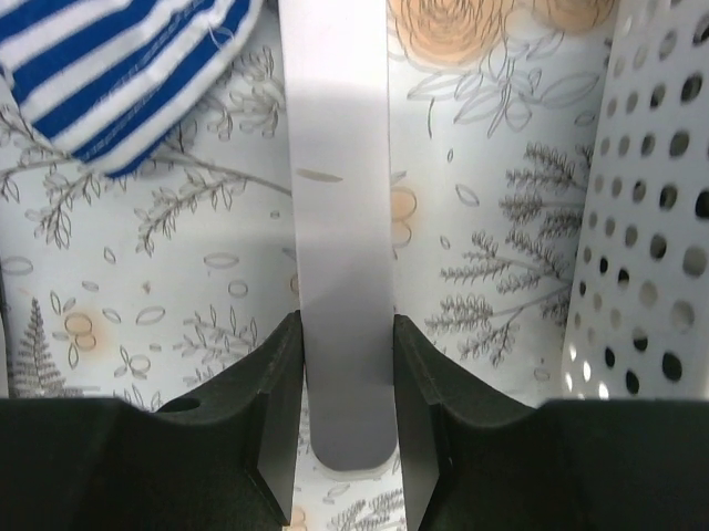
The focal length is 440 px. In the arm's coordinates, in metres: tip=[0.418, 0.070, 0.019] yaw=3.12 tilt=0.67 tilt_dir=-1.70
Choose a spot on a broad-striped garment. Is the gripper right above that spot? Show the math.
Broad-striped garment: pixel (104, 74)
Where the gripper would land: (350, 326)
Error right in the picture ≈ -0.062 m
Error up in the picture ≈ 0.075 m
Picture right, in the arm's axes = (cos(yaw), sin(yaw)) = (cos(3.12), sin(3.12)) = (-1.000, 0.022)
Picture up, in the arm's axes = (-sin(yaw), cos(yaw)) = (-0.022, -1.000)
Move = error right * picture right + error up * picture up = -0.062 * (-1.000, 0.022) + 0.075 * (-0.022, -1.000) = (0.060, -0.076) m
New position = tip + move = (0.418, 0.070) + (0.060, -0.076) = (0.478, -0.006) m
Length of the move = sqrt(0.060^2 + (-0.076)^2) = 0.097 m
Lined up (within 0.02 m)? 0.097 >= 0.02, so no
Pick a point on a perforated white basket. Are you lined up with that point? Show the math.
Perforated white basket: pixel (636, 342)
Where the gripper would land: (350, 326)
Error right in the picture ≈ 0.067 m
Error up in the picture ≈ 0.010 m, ignoring height (the point only appears below the landing spot because of the viewpoint)
Picture right, in the arm's axes = (cos(yaw), sin(yaw)) = (cos(3.12), sin(3.12)) = (-1.000, 0.022)
Picture up, in the arm's axes = (-sin(yaw), cos(yaw)) = (-0.022, -1.000)
Move = error right * picture right + error up * picture up = 0.067 * (-1.000, 0.022) + 0.010 * (-0.022, -1.000) = (-0.067, -0.009) m
New position = tip + move = (0.418, 0.070) + (-0.067, -0.009) = (0.351, 0.061) m
Length of the move = sqrt((-0.067)^2 + (-0.009)^2) = 0.068 m
Lined up (within 0.02 m)? 0.068 >= 0.02, so no
